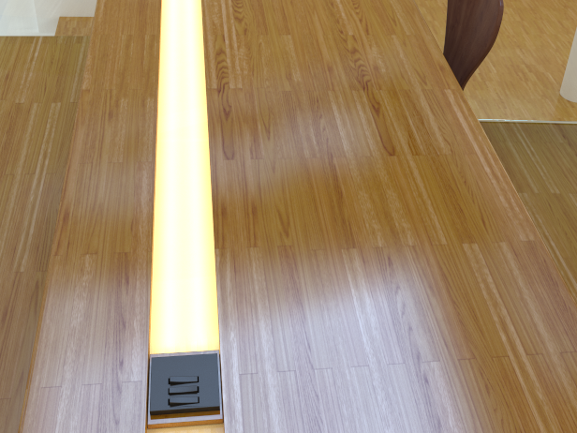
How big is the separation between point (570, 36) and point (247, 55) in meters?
1.30

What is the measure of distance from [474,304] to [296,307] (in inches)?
10.1

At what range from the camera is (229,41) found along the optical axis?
71.8 inches

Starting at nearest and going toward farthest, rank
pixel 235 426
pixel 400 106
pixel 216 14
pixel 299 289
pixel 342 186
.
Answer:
pixel 235 426, pixel 299 289, pixel 342 186, pixel 400 106, pixel 216 14

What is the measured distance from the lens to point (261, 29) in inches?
74.0

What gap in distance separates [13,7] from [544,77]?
5.45ft

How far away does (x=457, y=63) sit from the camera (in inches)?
82.1

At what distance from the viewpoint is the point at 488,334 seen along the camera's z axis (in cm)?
114

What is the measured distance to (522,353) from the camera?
1.11m

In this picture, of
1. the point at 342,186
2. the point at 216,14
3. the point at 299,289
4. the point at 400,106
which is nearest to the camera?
the point at 299,289

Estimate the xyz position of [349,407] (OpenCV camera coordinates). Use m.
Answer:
(0.08, 0.24, 1.03)

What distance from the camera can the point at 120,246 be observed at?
1262mm

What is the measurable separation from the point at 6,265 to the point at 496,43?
1656mm

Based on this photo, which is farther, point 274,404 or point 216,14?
point 216,14

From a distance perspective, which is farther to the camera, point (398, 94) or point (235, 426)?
point (398, 94)

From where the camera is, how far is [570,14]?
255 centimetres

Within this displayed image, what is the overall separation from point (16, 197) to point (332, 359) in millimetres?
1044

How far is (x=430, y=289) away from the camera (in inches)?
47.5

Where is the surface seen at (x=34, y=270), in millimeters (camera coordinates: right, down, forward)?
(-502, 107, 1683)

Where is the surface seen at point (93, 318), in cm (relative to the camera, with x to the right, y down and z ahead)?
(-26, 14, 114)

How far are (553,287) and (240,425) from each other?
1.71 ft

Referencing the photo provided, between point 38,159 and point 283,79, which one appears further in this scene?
point 38,159

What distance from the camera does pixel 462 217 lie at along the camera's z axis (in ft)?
4.42
